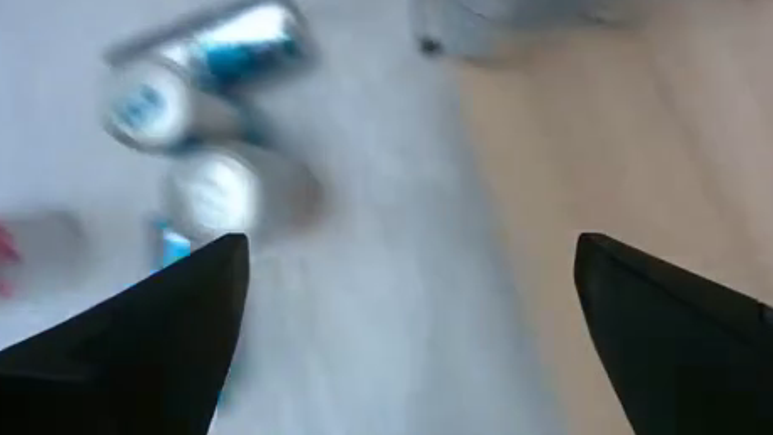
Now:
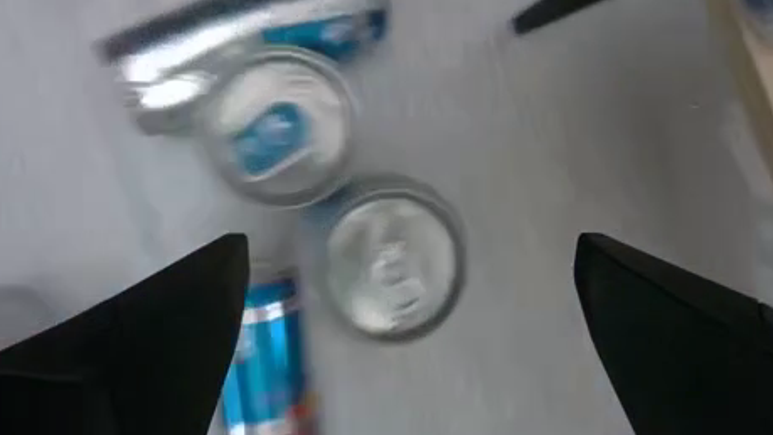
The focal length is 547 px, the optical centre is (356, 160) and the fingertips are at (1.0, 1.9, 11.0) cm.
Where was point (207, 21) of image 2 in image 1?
[166, 41]
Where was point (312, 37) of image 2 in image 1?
[232, 55]
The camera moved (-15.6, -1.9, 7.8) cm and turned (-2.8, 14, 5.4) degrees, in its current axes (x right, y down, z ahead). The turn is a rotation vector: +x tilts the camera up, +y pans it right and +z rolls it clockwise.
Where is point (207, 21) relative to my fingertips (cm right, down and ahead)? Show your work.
In image 1: (166, 41)
Lens distortion: small
Corrected for the turn = (166, 41) rotated by (2.8, -14, -5.4) degrees = (-19, 23)
Parallax in x = -19 - 207 = -226 px
Pixels from centre = -19 - 356 = -375 px
Depth = (focal length * move right - pixels from centre * move ahead) / parallax = (547 * (-15.6) - (-375) * 7.8) / (-226) = (-8533.2 - (-2925)) / (-226) = -5608.2 / (-226) = 24.8 cm
Right of the camera = (x - centre x) * depth / focal length = (207 - 356) * 24.8 / 547 = -6.8 cm
Down from the camera = (y - centre y) * depth / focal length = (21 - 160) * 24.8 / 547 = -6.3 cm
From the fingertips = (right, down, depth) - fingertips = (-6.8, -6.3, 24.8) - (1.0, 1.9, 11.0) = (-7.8, -8.2, 13.8) cm
Would the fingertips close on that exact spot? no
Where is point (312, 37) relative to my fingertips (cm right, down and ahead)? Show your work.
In image 1: (232, 55)
Lens distortion: small
Corrected for the turn = (232, 55) rotated by (2.8, -14, -5.4) degrees = (66, 36)
Parallax in x = 66 - 312 = -246 px
Pixels from centre = 66 - 356 = -290 px
Depth = (focal length * move right - pixels from centre * move ahead) / parallax = (547 * (-15.6) - (-290) * 7.8) / (-246) = (-8533.2 - (-2262)) / (-246) = -6271.2 / (-246) = 25.5 cm
Right of the camera = (x - centre x) * depth / focal length = (312 - 356) * 25.5 / 547 = -2.1 cm
Down from the camera = (y - centre y) * depth / focal length = (37 - 160) * 25.5 / 547 = -5.7 cm
From the fingertips = (right, down, depth) - fingertips = (-2.1, -5.7, 25.5) - (1.0, 1.9, 11.0) = (-3.1, -7.6, 14.5) cm
Would the fingertips close on that exact spot? no
